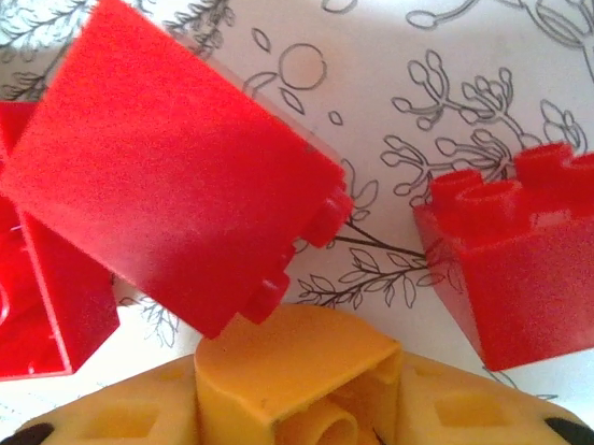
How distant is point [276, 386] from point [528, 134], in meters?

0.067 m

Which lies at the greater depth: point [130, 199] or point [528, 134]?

Point [528, 134]

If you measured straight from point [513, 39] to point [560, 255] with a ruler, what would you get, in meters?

0.045 m

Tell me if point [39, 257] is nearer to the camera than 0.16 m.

Yes

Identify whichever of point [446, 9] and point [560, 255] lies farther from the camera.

Point [446, 9]

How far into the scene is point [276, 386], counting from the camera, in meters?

0.068 m

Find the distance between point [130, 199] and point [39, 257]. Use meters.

0.025 m

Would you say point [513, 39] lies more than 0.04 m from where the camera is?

Yes

